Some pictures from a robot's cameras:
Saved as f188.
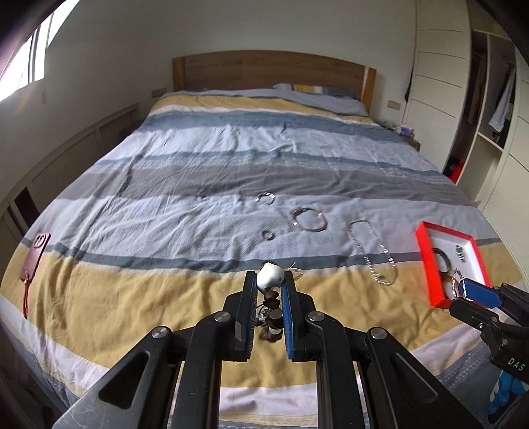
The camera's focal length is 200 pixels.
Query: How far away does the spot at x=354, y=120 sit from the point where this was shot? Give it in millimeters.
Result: 1257 mm
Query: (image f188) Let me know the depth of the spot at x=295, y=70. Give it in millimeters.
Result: 1389 mm
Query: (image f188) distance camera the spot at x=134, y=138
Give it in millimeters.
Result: 769 mm
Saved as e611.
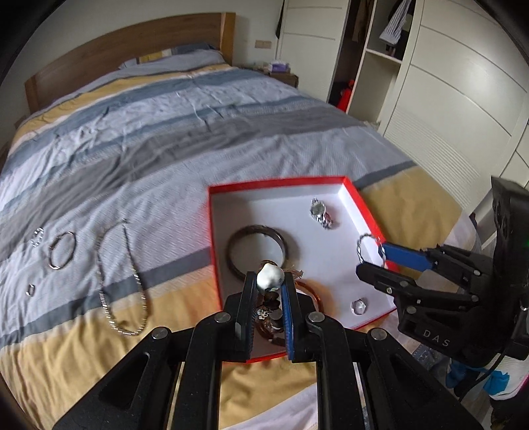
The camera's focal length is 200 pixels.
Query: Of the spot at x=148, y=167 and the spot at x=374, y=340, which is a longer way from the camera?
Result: the spot at x=148, y=167
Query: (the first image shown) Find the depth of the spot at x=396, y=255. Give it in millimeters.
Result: 351 mm
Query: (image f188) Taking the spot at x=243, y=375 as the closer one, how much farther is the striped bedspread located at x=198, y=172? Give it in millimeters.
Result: 335 mm
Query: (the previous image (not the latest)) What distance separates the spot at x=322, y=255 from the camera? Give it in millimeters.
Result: 342 mm
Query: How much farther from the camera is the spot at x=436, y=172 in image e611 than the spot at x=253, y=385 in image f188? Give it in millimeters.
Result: 650 mm
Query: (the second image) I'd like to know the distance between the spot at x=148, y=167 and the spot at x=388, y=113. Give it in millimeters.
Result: 1300 mm
